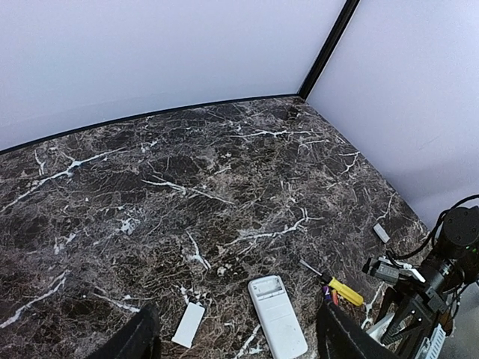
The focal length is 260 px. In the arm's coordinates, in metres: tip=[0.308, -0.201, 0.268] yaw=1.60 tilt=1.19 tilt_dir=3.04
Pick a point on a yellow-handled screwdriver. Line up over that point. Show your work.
Yellow-handled screwdriver: pixel (340, 290)
Spot straight below the gripper: (174, 354)
Error right in the image ≈ 0.269 m
Error up in the image ≈ 0.104 m
Image right, in the arm's axes = (cos(yaw), sin(yaw)) = (cos(1.60), sin(1.60)) = (-0.029, 1.000)
Image up, in the arm's axes = (-sin(yaw), cos(yaw)) = (-1.000, -0.029)
Move = error right × image right + error up × image up = 0.269 × (-0.029, 1.000) + 0.104 × (-1.000, -0.029) = (-0.112, 0.266) m
Target = tip + move = (0.308, -0.201) + (-0.112, 0.266) = (0.196, 0.065) m
Length of the move = √((-0.112)² + 0.266²) = 0.289 m
Lined up already (within 0.02 m)? 0.289 ≥ 0.02, so no
